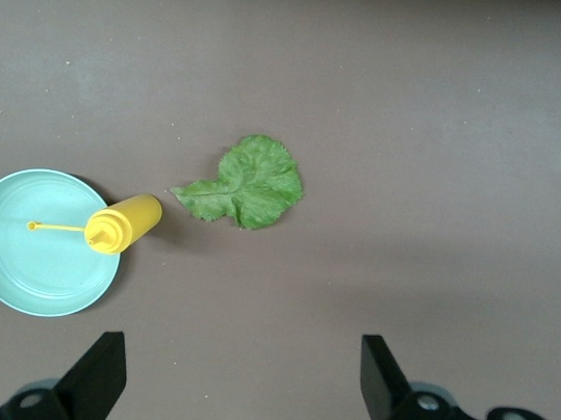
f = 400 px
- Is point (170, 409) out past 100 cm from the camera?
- no
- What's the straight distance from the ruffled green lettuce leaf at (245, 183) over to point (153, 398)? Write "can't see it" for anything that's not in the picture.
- 34.3 cm
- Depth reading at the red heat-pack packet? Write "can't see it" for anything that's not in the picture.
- can't see it
